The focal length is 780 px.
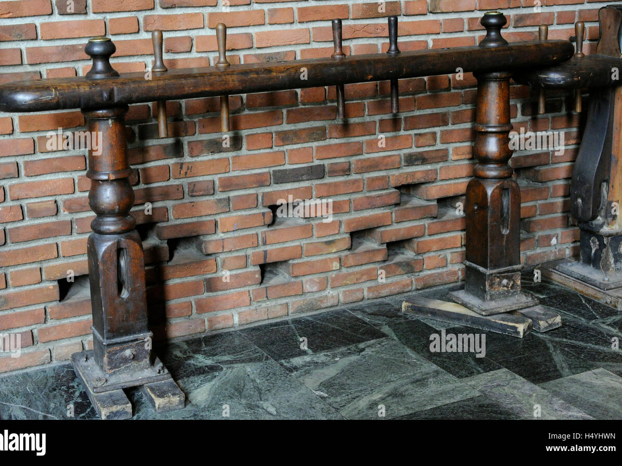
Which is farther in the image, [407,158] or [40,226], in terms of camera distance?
[407,158]

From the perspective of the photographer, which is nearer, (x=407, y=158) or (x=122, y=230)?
(x=122, y=230)

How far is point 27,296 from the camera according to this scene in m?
2.76

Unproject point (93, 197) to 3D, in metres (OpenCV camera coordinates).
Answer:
(-0.69, -0.11, 2.44)

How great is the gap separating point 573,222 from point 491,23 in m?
1.28

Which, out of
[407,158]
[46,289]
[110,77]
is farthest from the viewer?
[407,158]

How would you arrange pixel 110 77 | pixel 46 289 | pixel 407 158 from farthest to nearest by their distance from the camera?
pixel 407 158 > pixel 46 289 > pixel 110 77

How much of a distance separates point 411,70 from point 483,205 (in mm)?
642

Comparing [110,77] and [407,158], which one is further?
[407,158]

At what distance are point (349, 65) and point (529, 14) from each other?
119 centimetres

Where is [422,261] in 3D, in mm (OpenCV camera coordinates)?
(493, 126, 3436)

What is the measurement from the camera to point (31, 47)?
8.50ft

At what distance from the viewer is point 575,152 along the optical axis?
3.70 m

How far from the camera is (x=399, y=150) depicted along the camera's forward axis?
3286 millimetres

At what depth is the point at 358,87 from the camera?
313cm

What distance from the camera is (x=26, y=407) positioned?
2.53 metres

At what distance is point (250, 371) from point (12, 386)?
821 mm

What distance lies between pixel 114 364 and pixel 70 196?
0.64 meters

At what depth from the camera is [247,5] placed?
289 cm

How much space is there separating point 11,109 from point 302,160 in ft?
3.97

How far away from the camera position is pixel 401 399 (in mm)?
2493

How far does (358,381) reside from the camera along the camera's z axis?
2632 mm

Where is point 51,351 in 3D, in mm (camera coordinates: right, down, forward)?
(-949, 432, 2826)
